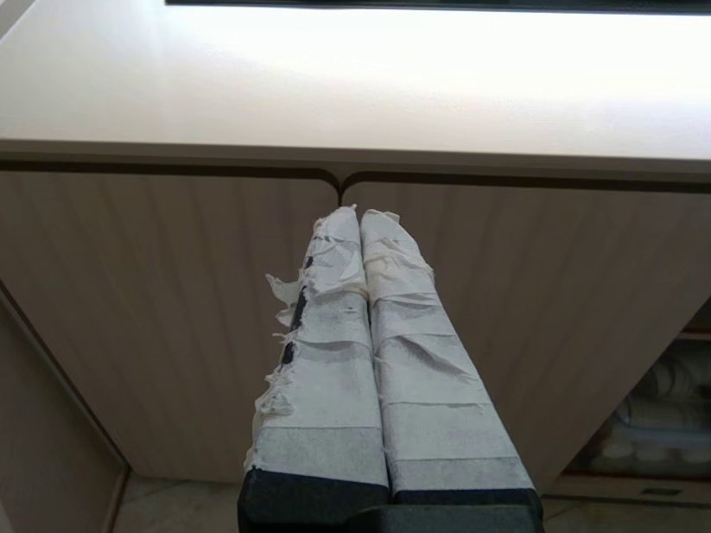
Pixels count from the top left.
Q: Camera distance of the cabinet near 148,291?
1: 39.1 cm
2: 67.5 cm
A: 2: 67.5 cm
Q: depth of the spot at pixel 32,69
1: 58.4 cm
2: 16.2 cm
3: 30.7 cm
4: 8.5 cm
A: 1: 58.4 cm
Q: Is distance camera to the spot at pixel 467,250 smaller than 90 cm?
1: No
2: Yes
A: 2: Yes
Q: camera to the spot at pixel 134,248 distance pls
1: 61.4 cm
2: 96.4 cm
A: 1: 61.4 cm
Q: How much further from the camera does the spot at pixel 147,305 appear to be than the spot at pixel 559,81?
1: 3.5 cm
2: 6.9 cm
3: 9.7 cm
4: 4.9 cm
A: 3: 9.7 cm
